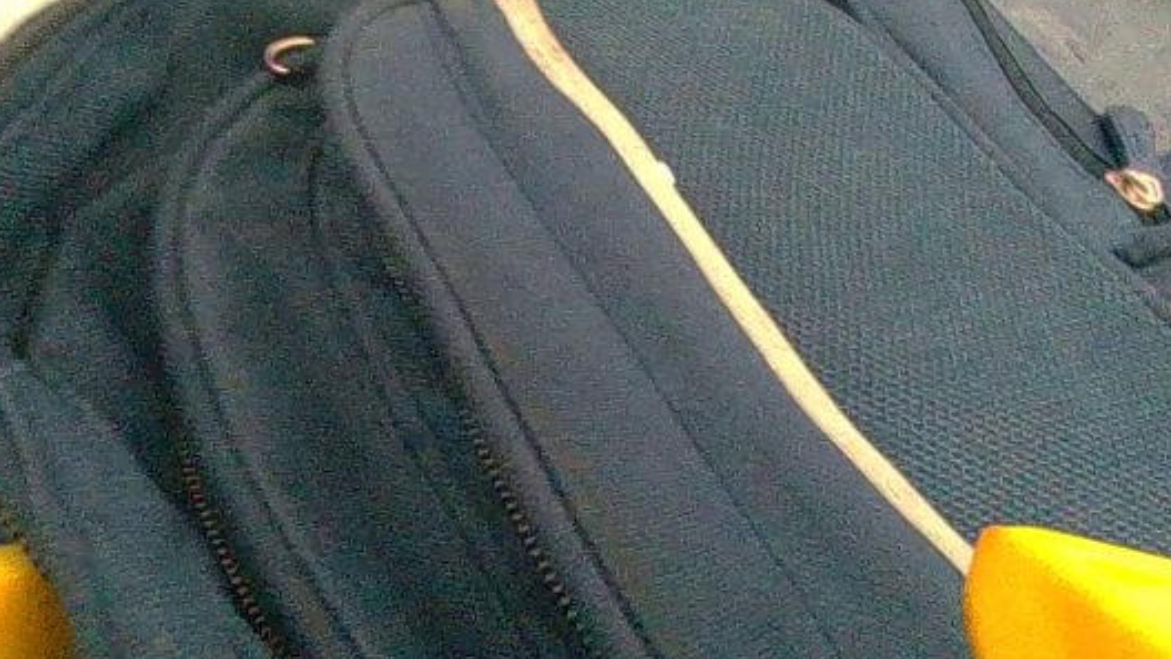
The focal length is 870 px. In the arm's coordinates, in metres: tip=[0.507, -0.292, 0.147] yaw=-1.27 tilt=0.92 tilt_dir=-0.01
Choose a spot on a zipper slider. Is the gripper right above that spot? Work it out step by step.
Zipper slider: at (1129, 132)
Going straight down, the gripper lands at: (432, 597)
Error right in the image ≈ 0.196 m
Error up in the image ≈ 0.122 m
Image right, in the arm's axes = (cos(yaw), sin(yaw)) = (cos(-1.27), sin(-1.27)) = (0.296, -0.955)
Image up, in the arm's axes = (-sin(yaw), cos(yaw)) = (0.955, 0.296)
Move = error right × image right + error up × image up = 0.196 × (0.296, -0.955) + 0.122 × (0.955, 0.296) = (0.175, -0.151) m
Goal = tip + move = (0.507, -0.292) + (0.175, -0.151) = (0.682, -0.443) m
Distance to move = √(0.175² + (-0.151)²) = 0.231 m
Lined up (within 0.02 m)? 0.231 ≥ 0.02, so no
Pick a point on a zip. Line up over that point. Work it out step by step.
Zip: at (1021, 83)
Going straight down, the gripper lands at: (432, 597)
Error right in the image ≈ 0.164 m
Error up in the image ≈ 0.132 m
Image right, in the arm's axes = (cos(yaw), sin(yaw)) = (cos(-1.27), sin(-1.27)) = (0.296, -0.955)
Image up, in the arm's axes = (-sin(yaw), cos(yaw)) = (0.955, 0.296)
Move = error right × image right + error up × image up = 0.164 × (0.296, -0.955) + 0.132 × (0.955, 0.296) = (0.175, -0.118) m
Goal = tip + move = (0.507, -0.292) + (0.175, -0.118) = (0.682, -0.410) m
Distance to move = √(0.175² + (-0.118)²) = 0.211 m
Lined up to begin with (within 0.02 m)? 0.211 ≥ 0.02, so no
